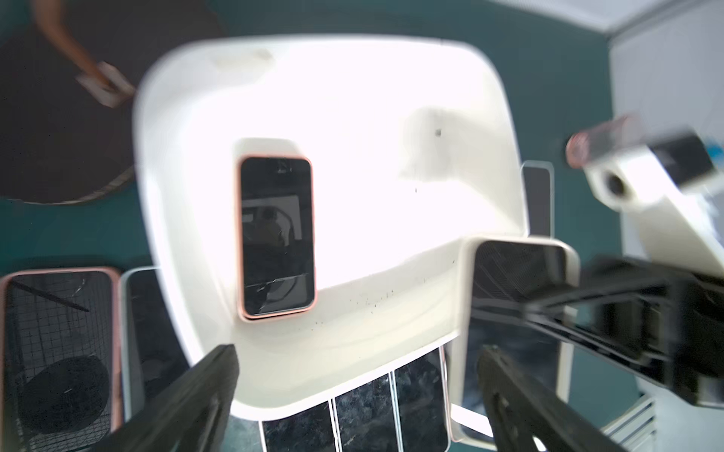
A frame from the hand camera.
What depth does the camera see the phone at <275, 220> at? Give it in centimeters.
About 24.8 cm

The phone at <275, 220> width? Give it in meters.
About 0.070 m

